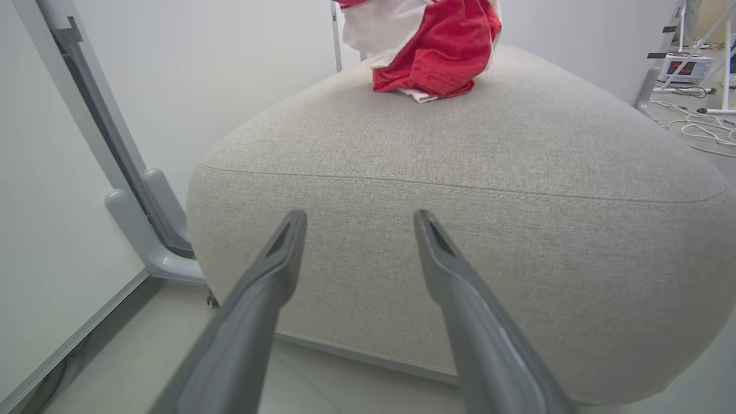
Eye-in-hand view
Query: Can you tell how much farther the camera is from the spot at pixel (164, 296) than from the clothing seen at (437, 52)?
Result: 25.6cm.
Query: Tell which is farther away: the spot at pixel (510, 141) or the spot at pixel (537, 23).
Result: The spot at pixel (537, 23).
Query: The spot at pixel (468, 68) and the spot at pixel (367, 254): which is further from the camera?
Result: The spot at pixel (468, 68).
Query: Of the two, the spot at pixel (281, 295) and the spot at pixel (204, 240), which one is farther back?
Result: The spot at pixel (204, 240).
